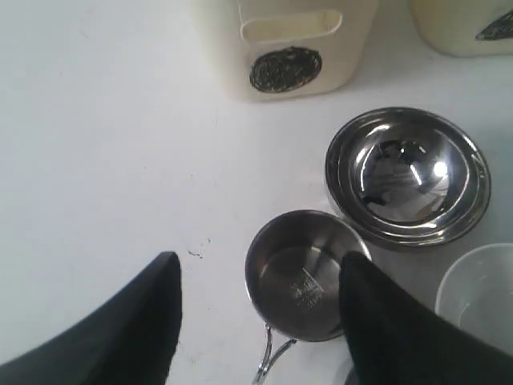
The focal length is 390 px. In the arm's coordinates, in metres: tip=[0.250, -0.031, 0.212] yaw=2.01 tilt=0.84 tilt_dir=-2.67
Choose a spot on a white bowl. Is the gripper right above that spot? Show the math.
White bowl: pixel (481, 293)
Spot straight below the gripper: (266, 341)
Offset right in the image: about 0.166 m
Offset up in the image: about 0.035 m
Image right, in the arm's axes = (cos(yaw), sin(yaw)) = (cos(2.01), sin(2.01)) = (-0.425, 0.905)
Image up, in the arm's axes = (-sin(yaw), cos(yaw)) = (-0.905, -0.425)
Move = offset right * image right + offset up * image up = 0.166 * (-0.425, 0.905) + 0.035 * (-0.905, -0.425) = (-0.102, 0.135) m
New position = tip + move = (0.250, -0.031) + (-0.102, 0.135) = (0.148, 0.104) m
Length of the move = sqrt((-0.102)^2 + 0.135^2) = 0.169 m
Lined up (within 0.02 m)? 0.169 >= 0.02, so no
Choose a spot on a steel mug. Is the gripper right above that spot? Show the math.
Steel mug: pixel (300, 277)
Spot straight below the gripper: (266, 341)
Offset right in the image: about 0.028 m
Offset up in the image: about 0.049 m
Image right, in the arm's axes = (cos(yaw), sin(yaw)) = (cos(2.01), sin(2.01)) = (-0.425, 0.905)
Image up, in the arm's axes = (-sin(yaw), cos(yaw)) = (-0.905, -0.425)
Move = offset right * image right + offset up * image up = 0.028 * (-0.425, 0.905) + 0.049 * (-0.905, -0.425) = (-0.056, 0.005) m
New position = tip + move = (0.250, -0.031) + (-0.056, 0.005) = (0.194, -0.026) m
Length of the move = sqrt((-0.056)^2 + 0.005^2) = 0.056 m
Lined up (within 0.02 m)? 0.056 >= 0.02, so no
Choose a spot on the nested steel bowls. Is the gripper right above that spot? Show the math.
Nested steel bowls: pixel (408, 176)
Spot straight below the gripper: (266, 341)
Offset right in the image: about 0.116 m
Offset up in the image: about 0.121 m
Image right, in the arm's axes = (cos(yaw), sin(yaw)) = (cos(2.01), sin(2.01)) = (-0.425, 0.905)
Image up, in the arm's axes = (-sin(yaw), cos(yaw)) = (-0.905, -0.425)
Move = offset right * image right + offset up * image up = 0.116 * (-0.425, 0.905) + 0.121 * (-0.905, -0.425) = (-0.159, 0.054) m
New position = tip + move = (0.250, -0.031) + (-0.159, 0.054) = (0.091, 0.023) m
Length of the move = sqrt((-0.159)^2 + 0.054^2) = 0.168 m
Lined up (within 0.02 m)? 0.168 >= 0.02, so no
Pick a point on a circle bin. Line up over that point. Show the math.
Circle bin: pixel (284, 48)
Spot straight below the gripper: (266, 341)
Offset right in the image: about 0.019 m
Offset up in the image: about 0.225 m
Image right, in the arm's axes = (cos(yaw), sin(yaw)) = (cos(2.01), sin(2.01)) = (-0.425, 0.905)
Image up, in the arm's axes = (-sin(yaw), cos(yaw)) = (-0.905, -0.425)
Move = offset right * image right + offset up * image up = 0.019 * (-0.425, 0.905) + 0.225 * (-0.905, -0.425) = (-0.212, -0.078) m
New position = tip + move = (0.250, -0.031) + (-0.212, -0.078) = (0.038, -0.109) m
Length of the move = sqrt((-0.212)^2 + (-0.078)^2) = 0.226 m
Lined up to begin with (within 0.02 m)? 0.226 >= 0.02, so no
